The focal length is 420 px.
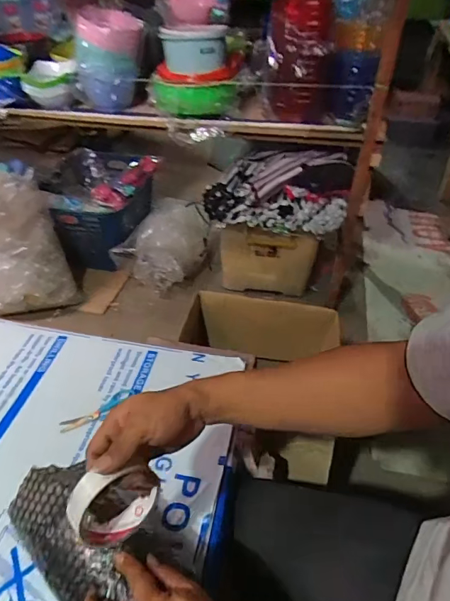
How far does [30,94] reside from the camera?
1211 millimetres

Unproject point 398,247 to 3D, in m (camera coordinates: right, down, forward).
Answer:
(0.752, -0.232, 1.823)

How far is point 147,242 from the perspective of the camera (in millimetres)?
1545

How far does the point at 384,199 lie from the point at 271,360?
4.392 feet

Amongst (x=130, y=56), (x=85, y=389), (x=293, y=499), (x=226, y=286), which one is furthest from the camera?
(x=226, y=286)

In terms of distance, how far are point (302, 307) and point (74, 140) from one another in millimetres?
2064

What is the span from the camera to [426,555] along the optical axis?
415mm

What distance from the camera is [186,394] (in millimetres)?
400

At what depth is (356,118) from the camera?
1131 mm

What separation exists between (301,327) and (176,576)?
719 mm

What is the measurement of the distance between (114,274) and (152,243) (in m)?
0.201

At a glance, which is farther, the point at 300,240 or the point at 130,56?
the point at 300,240

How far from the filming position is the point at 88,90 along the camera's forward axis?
1.167m

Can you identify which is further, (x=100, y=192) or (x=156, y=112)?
(x=100, y=192)

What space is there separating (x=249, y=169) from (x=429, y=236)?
3.338 feet

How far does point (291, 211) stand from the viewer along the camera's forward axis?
4.222 ft

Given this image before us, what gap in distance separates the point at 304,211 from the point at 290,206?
0.151ft

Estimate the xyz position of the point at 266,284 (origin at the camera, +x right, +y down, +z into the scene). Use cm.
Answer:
(16.1, -6.5, 162.7)

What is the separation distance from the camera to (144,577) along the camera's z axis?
1.279 ft

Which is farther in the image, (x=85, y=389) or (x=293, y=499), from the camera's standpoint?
(x=85, y=389)

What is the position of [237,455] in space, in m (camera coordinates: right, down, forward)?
(0.018, 0.234, 0.644)

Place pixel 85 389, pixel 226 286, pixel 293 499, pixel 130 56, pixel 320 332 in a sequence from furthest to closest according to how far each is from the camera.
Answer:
pixel 226 286
pixel 130 56
pixel 320 332
pixel 85 389
pixel 293 499

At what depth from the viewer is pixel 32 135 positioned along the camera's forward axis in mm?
2384
